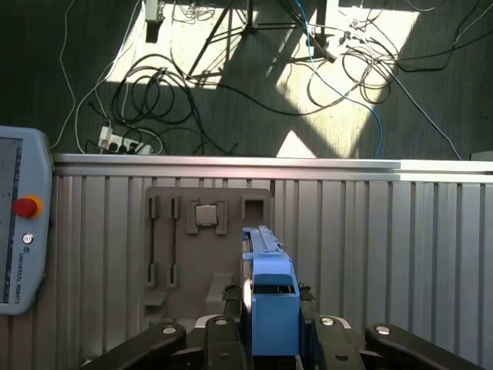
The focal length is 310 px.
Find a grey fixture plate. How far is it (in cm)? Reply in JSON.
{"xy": [208, 232], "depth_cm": 50.3}
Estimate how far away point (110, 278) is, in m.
0.510
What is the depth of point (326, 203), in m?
0.512
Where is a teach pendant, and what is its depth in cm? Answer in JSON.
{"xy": [19, 232], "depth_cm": 47.3}
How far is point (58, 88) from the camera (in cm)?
136.0
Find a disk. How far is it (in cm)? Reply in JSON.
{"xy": [269, 297], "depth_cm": 12.9}
